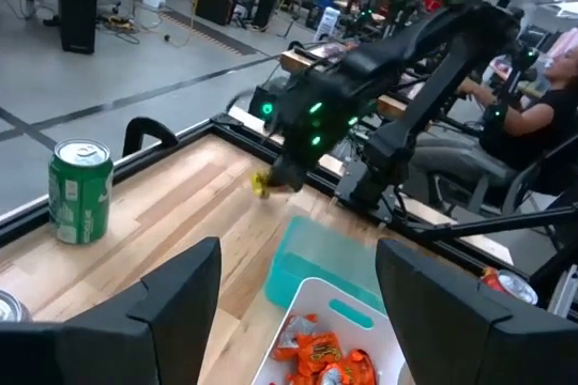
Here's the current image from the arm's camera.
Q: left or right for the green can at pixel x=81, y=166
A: left
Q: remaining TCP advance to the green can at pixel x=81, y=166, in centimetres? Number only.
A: 25
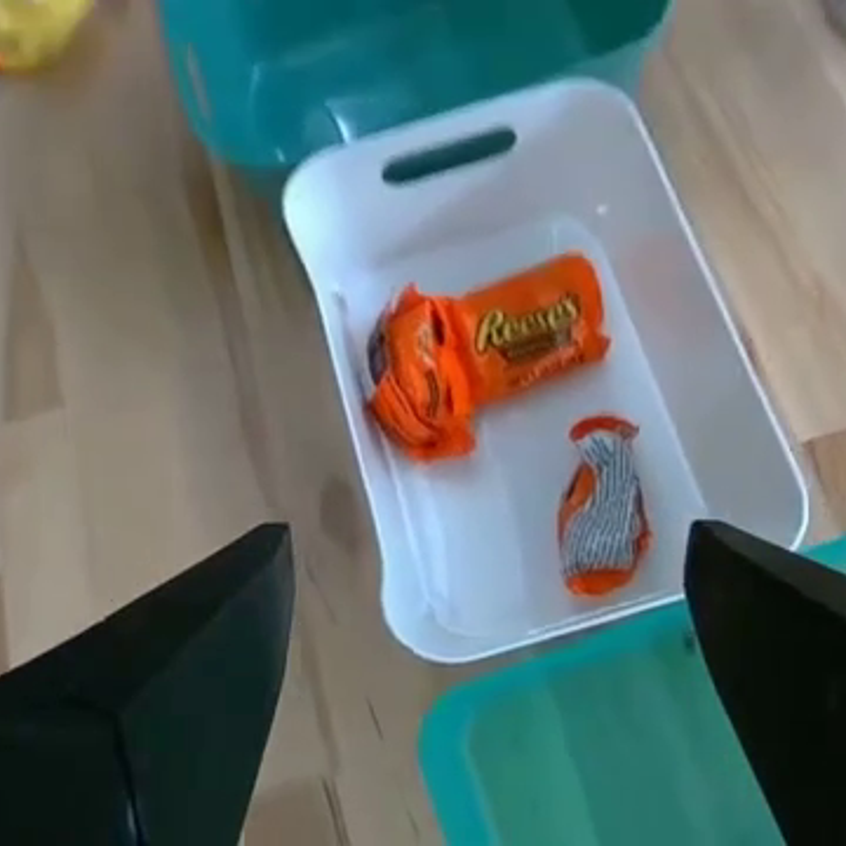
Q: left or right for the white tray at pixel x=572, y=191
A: right
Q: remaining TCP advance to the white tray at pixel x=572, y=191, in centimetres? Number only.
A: 26
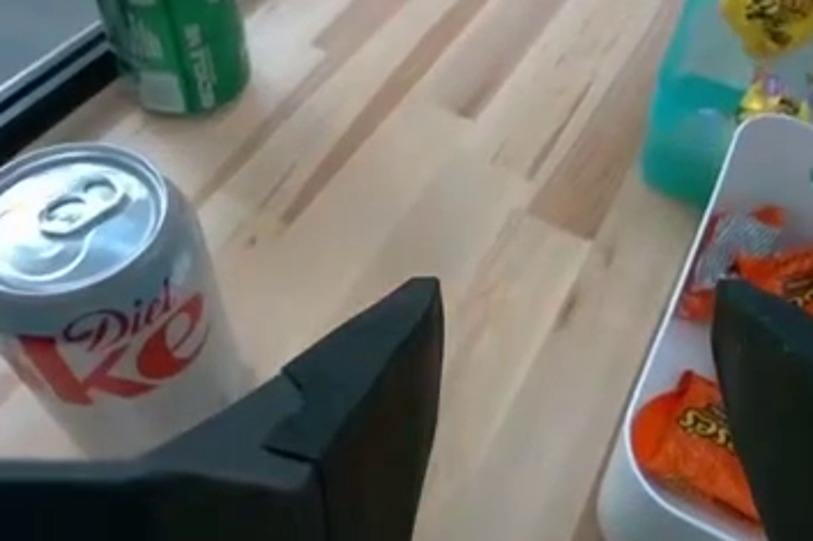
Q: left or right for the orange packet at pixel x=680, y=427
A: right
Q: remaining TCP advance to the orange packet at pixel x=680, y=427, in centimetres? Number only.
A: 15
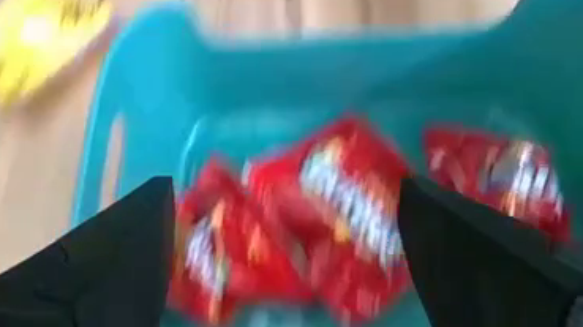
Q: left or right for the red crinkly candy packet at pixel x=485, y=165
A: right
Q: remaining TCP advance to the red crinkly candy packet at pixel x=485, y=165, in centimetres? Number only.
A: 9
